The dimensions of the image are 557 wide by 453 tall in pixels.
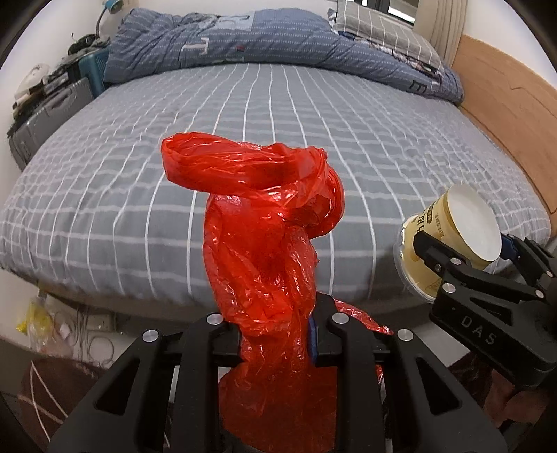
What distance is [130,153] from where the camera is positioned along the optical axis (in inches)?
10.72

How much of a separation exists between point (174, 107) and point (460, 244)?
536mm

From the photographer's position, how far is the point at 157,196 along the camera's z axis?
211 mm

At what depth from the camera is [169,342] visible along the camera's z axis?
0.067 metres

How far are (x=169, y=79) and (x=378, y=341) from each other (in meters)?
0.927

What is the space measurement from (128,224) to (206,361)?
0.666 feet

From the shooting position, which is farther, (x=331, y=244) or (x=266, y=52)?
(x=266, y=52)

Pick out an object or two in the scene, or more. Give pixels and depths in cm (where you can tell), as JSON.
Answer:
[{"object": "wooden headboard", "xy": [504, 104]}, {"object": "crumpled red plastic bag", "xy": [268, 244], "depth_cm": 8.6}, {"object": "grey checked sheet", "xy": [278, 115], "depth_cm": 36.7}, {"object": "blue quilt", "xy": [251, 38]}]

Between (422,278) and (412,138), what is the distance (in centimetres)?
40.3

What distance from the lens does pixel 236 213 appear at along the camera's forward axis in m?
0.089

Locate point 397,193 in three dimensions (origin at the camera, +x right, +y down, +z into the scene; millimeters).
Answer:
(159, -46, 248)

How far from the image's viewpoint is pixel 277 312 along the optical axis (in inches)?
3.05

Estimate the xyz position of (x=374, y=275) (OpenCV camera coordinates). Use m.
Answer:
(0.104, 0.050, 0.209)

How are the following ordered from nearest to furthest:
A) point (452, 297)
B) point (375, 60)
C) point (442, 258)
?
point (452, 297), point (442, 258), point (375, 60)

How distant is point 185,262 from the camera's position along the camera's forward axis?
0.194 m

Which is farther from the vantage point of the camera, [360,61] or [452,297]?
[360,61]

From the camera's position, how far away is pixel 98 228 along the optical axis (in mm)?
190

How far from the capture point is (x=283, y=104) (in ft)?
1.338
